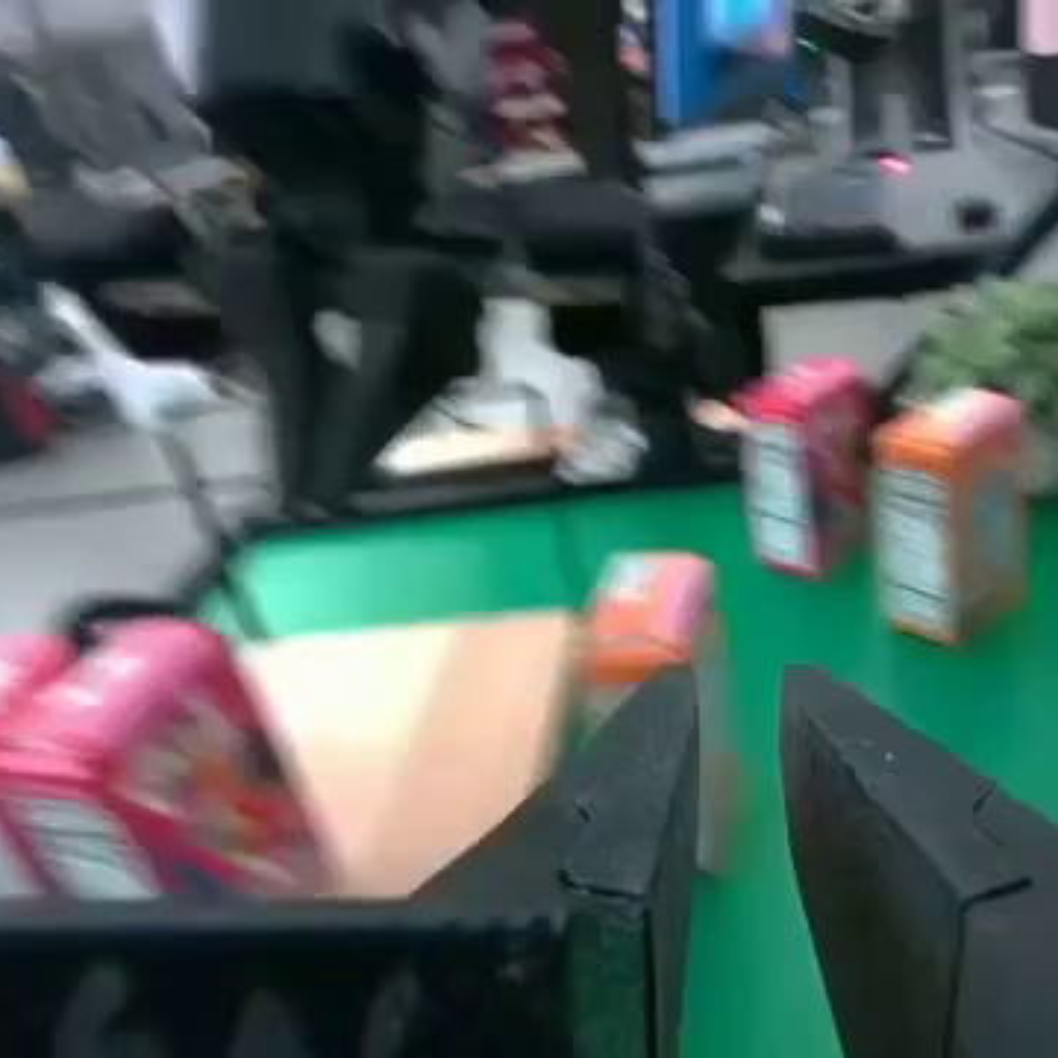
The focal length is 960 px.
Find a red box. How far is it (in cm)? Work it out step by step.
Pixel: (809, 401)
Edge pixels: (803, 363), (814, 574)
Size in pixels = √((814 - 803)² + (574 - 363)²) = 211 px
Actual size ≈ 13.4 cm
Distance = focal length × actual size / size in pixels = 960 × 13.4 / 211 = 61.0 cm
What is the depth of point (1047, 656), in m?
0.514
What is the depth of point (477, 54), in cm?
34.0
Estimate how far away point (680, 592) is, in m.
0.395
